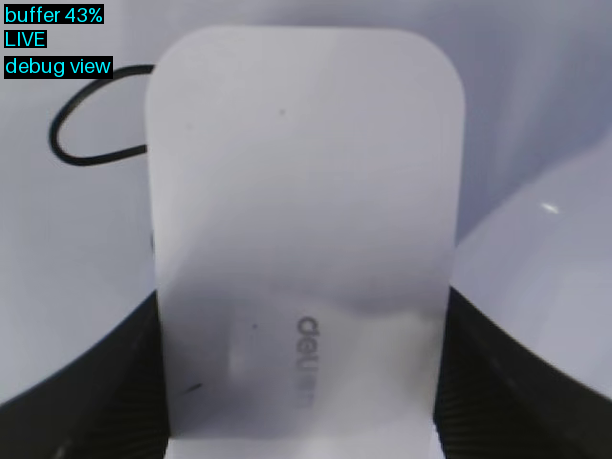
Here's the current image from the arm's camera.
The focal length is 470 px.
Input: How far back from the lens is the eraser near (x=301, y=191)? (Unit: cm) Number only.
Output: 9.1
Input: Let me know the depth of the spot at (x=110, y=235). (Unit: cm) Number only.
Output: 13.6
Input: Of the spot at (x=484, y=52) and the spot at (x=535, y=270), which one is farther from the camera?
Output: spot at (x=535, y=270)
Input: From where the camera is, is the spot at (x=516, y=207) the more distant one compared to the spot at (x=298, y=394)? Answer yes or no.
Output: yes
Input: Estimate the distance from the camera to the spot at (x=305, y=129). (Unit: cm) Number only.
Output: 8.9
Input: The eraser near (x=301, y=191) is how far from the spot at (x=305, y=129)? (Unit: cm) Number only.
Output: 1.2
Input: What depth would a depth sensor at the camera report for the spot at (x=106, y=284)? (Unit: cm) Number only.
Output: 14.2
